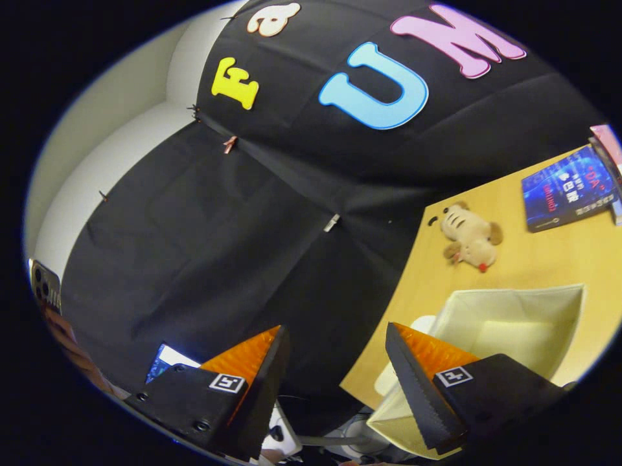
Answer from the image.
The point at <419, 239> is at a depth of 0.685m.
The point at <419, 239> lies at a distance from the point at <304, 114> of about 0.713m.
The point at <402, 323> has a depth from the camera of 0.466m.
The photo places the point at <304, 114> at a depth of 0.735m.
